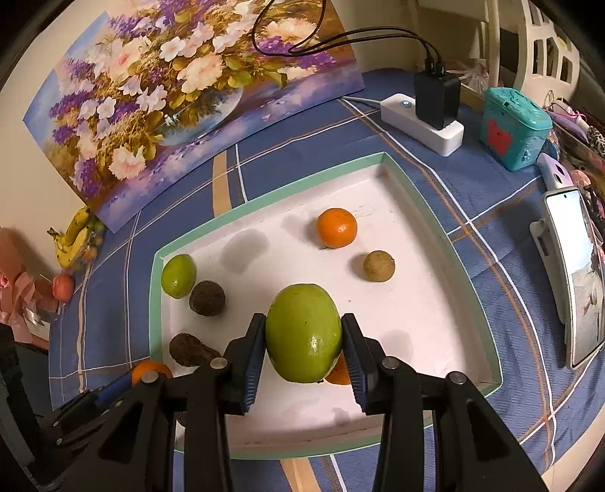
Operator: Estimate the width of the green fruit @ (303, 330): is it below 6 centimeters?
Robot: yes
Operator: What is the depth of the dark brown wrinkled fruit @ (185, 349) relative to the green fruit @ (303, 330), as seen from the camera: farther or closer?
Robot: farther
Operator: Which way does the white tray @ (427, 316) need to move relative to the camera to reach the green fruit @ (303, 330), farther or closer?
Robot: closer
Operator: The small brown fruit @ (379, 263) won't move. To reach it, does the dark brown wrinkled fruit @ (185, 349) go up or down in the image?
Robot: up
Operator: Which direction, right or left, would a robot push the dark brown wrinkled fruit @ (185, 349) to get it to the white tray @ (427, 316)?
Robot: right
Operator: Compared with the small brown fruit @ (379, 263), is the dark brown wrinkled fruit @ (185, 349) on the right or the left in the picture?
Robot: left
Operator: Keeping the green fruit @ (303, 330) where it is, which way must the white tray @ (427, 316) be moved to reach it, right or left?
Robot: left
